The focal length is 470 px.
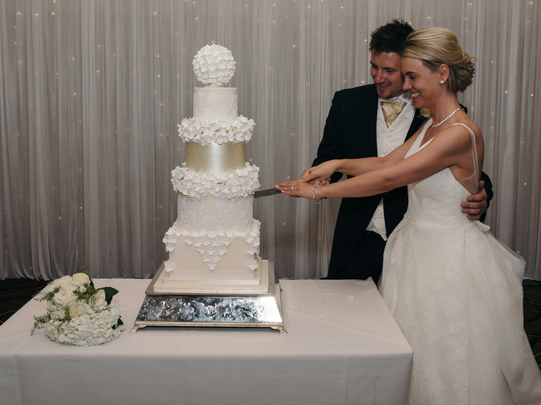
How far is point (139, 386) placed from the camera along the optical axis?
169cm

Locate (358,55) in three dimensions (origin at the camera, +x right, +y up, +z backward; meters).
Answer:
(0.81, 1.35, -4.33)

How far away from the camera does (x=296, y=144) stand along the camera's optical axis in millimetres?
4462

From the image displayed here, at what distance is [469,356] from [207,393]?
105 centimetres

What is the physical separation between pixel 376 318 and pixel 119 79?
3.37 meters

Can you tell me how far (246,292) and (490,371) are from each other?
3.39 ft

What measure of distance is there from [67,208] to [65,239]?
0.30m

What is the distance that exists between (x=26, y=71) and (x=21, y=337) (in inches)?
132

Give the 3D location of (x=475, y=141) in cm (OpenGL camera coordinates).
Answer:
(89, 26, -205)

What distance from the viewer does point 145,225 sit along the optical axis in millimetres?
4506

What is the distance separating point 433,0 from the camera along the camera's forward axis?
4285mm

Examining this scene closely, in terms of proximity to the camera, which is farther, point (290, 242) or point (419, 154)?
point (290, 242)

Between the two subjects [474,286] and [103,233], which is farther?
[103,233]

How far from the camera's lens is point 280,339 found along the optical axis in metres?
1.80

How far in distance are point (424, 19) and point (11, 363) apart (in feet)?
13.7

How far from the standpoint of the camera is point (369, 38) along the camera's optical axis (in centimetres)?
432

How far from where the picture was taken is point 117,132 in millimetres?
4399

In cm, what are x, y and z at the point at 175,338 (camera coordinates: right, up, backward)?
(-36, -52, -180)

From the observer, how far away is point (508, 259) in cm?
215

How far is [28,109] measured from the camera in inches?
172

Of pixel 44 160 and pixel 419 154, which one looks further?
pixel 44 160
